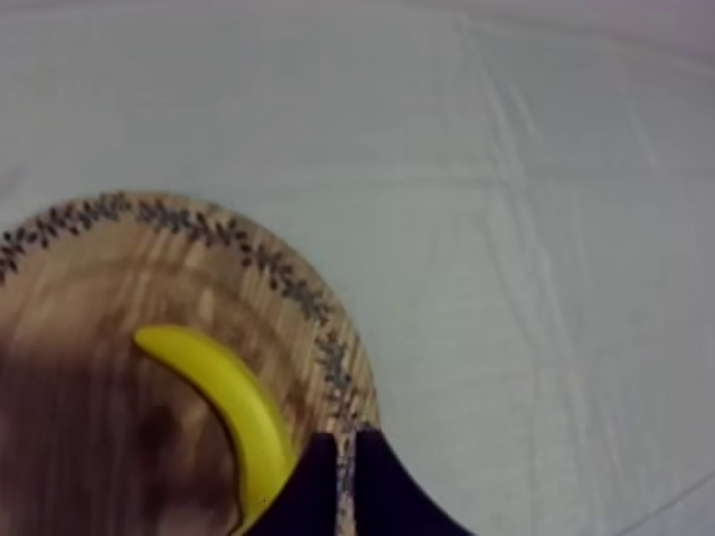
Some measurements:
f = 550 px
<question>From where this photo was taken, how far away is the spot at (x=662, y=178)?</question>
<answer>57.2 cm</answer>
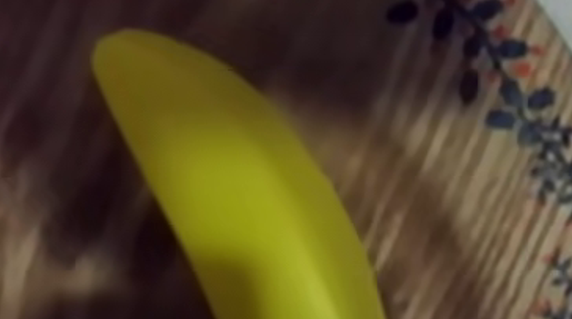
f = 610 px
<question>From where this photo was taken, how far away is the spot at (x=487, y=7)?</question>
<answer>14.2 cm</answer>
